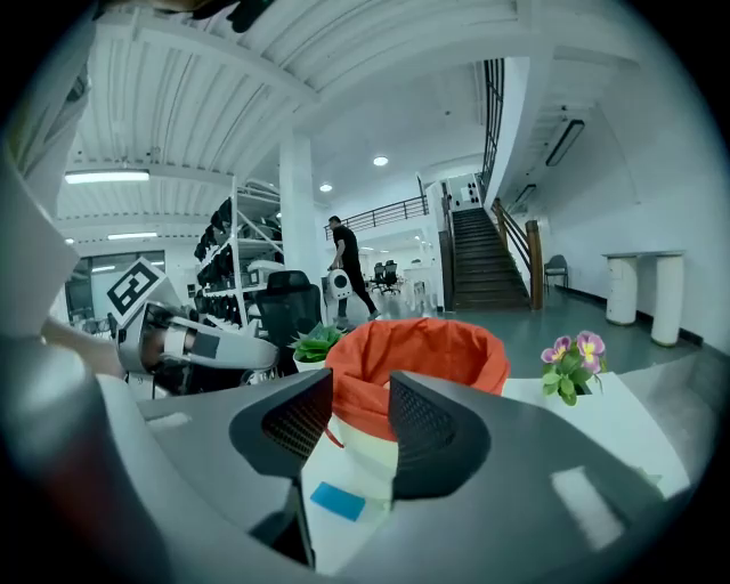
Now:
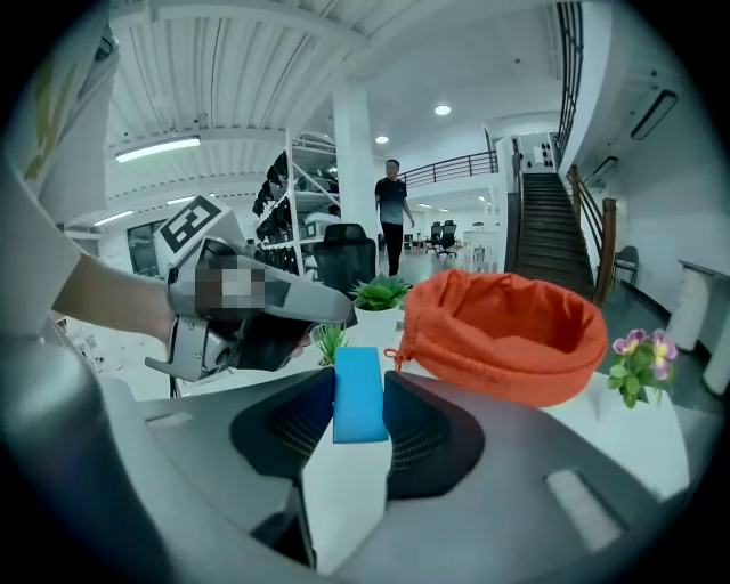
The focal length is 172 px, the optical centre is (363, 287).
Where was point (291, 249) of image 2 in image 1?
[233, 297]
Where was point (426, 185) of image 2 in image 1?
[366, 229]
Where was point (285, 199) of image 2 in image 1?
[228, 245]
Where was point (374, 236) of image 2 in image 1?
[318, 281]
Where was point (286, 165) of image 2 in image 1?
[231, 212]
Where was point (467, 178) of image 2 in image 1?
[402, 221]
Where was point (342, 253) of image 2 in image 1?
[286, 300]
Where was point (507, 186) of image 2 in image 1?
[437, 226]
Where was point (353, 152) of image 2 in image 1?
[296, 201]
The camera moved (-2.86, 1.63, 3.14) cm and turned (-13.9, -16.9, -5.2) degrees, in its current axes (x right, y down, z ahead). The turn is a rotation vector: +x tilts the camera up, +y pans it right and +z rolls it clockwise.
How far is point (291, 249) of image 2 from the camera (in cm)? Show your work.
Match in image 1: (233, 297)
Lens distortion: too large to triangulate
Depth ~ 144.4 cm
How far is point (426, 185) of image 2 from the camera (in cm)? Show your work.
Match in image 1: (366, 229)
Lens distortion: too large to triangulate
Depth ~ 480.3 cm
